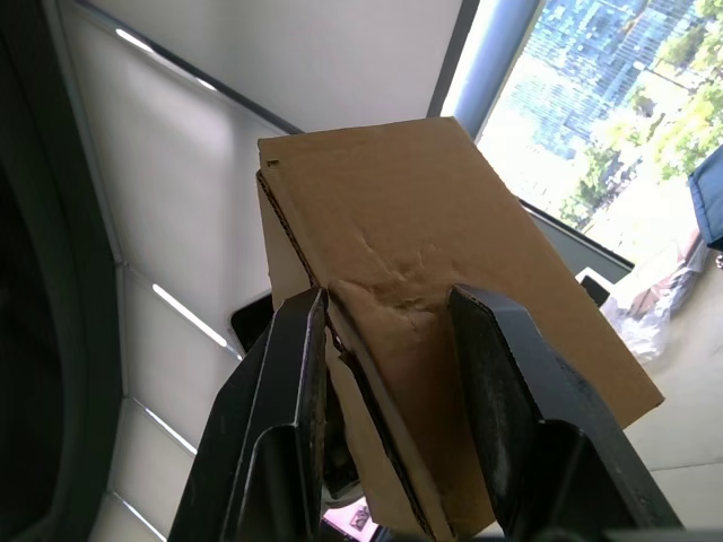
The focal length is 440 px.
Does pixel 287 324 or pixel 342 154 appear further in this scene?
pixel 342 154

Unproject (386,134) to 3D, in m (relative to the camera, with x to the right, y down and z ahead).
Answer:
(0.008, -0.041, 0.135)

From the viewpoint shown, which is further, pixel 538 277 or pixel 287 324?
pixel 538 277

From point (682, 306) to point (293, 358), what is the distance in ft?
2.223

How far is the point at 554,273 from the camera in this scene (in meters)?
0.125

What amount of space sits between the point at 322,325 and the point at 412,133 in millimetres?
80

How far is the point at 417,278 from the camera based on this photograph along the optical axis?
0.371 feet

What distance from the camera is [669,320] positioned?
0.588m

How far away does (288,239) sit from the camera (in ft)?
0.369

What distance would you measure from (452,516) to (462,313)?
3.8 centimetres

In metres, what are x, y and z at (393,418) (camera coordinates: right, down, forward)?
(0.007, 0.031, 0.090)

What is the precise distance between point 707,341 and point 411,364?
554 millimetres

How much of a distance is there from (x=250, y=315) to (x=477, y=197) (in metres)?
0.135

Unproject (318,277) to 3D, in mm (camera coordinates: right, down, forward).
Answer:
(-11, 2, 107)

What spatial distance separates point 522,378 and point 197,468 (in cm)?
4.7

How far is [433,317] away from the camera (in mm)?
105

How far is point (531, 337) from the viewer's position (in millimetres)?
72

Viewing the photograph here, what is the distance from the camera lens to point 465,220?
0.414 feet

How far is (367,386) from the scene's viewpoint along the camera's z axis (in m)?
0.098

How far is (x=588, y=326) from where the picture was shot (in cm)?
11.5

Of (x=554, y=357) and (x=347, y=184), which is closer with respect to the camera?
(x=554, y=357)
